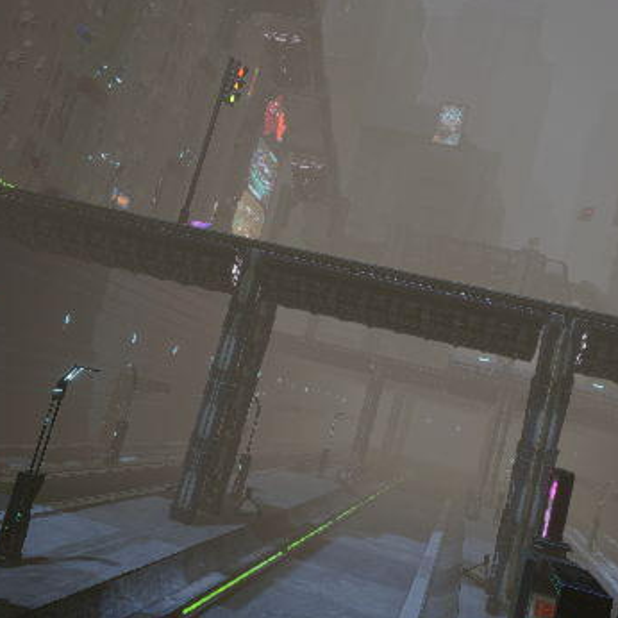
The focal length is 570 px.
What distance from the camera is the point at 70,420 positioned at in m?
37.5

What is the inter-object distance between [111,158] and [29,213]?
25.8 metres

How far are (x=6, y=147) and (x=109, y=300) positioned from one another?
13618 millimetres

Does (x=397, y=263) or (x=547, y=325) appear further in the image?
(x=397, y=263)

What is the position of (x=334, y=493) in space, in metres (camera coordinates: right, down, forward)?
(2.18, 14.02, 42.31)

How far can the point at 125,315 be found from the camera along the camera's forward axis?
40.2 m

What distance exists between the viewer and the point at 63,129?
39.0 m

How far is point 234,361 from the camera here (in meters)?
25.3

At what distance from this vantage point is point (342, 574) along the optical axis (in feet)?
83.2

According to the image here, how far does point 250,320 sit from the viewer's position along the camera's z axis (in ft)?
84.6

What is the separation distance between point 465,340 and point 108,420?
26592mm

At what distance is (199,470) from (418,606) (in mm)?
10544

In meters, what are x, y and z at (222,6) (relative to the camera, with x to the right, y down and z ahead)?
(-6.56, -24.97, 51.74)

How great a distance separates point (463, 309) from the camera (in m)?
22.7

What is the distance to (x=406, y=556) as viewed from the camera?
1225 inches

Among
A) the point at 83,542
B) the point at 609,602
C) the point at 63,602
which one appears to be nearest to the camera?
the point at 609,602

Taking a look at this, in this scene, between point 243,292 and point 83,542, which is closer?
point 83,542

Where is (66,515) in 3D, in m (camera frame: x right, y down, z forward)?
(-8.67, 7.73, 22.40)

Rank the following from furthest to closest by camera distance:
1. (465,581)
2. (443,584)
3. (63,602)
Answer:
(443,584)
(465,581)
(63,602)

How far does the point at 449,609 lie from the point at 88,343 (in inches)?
1048

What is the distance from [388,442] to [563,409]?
57.0 meters

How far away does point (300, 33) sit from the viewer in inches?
2174

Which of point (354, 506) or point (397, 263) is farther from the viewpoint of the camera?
point (397, 263)
